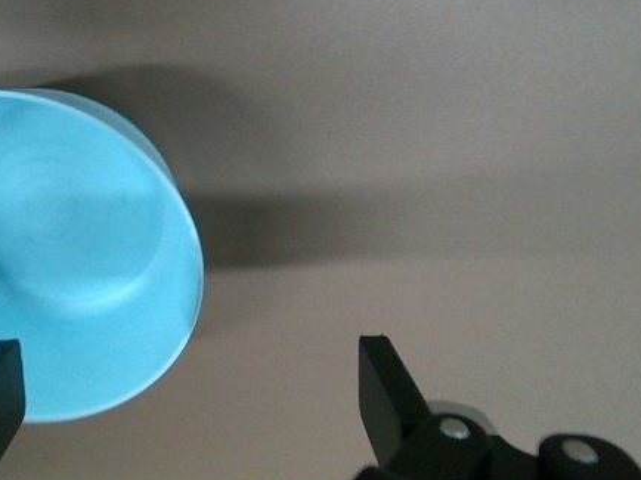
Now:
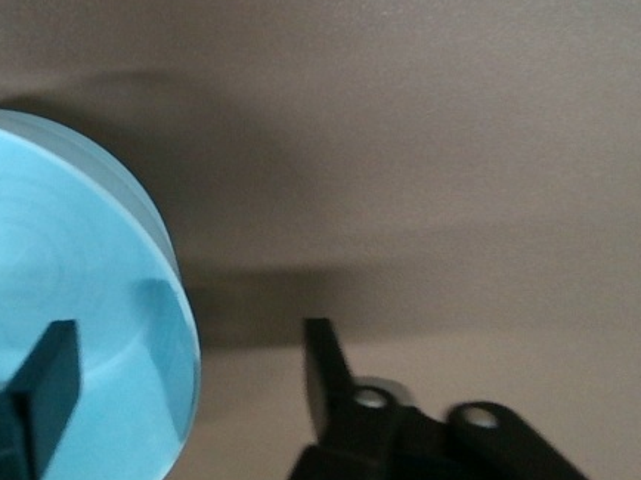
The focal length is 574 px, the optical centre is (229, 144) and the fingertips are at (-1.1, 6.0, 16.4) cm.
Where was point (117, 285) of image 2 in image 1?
[137, 228]
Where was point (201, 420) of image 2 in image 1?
[202, 331]
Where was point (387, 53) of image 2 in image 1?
[371, 24]
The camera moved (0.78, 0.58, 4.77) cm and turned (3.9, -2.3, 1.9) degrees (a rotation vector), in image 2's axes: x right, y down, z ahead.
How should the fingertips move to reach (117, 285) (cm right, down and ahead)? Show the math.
Match in image 1: (137, 228)
Lens distortion: small
With the camera's turn undone = (137, 228) rotated by (-3.9, 2.3, -1.9) degrees = (163, 270)
Parallax in x = 163 − 117 = 46 px
Pixels from centre = 163 − 229 = -66 px
Depth = (focal length × move right − pixels from centre × move ahead) ÷ parallax = (574 × 0.78 − (-66) × 4.77) ÷ 46 = (447.72 − (-314.82)) ÷ 46 = 762.54 ÷ 46 = 16.6 cm
Right of the camera = (x − centre x) × depth ÷ focal length = (117 − 229) × 16.6 ÷ 574 = -3.2 cm
Down from the camera = (y − centre y) × depth ÷ focal length = (285 − 144) × 16.6 ÷ 574 = 4.1 cm
Offset = (right, down, depth) − fingertips = (-3.2, 4.1, 16.6) − (-1.1, 6.0, 16.4) = (-2.1, -1.9, 0.2) cm
If I closed now, would that point be between the fingertips? no
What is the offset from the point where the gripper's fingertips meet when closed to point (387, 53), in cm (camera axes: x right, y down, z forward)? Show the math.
Match in image 1: (371, 24)
Lens distortion: small
With the camera's turn undone = (371, 24) rotated by (-3.9, 2.3, -1.9) degrees = (390, 58)
Parallax in y = 58 − 53 = 5 px, too small to triangulate
Estimated depth ≈ 15.5 cm
Right of the camera = (x − centre x) × depth ÷ focal length = (387 − 229) × 15.5 ÷ 574 = 4.3 cm
Down from the camera = (y − centre y) × depth ÷ focal length = (53 − 144) × 15.5 ÷ 574 = -2.5 cm
Offset = (right, down, depth) − fingertips = (4.3, -2.5, 15.5) − (-1.1, 6.0, 16.4) = (5.4, -8.5, -0.9) cm
If I closed now, would that point be between the fingertips? no
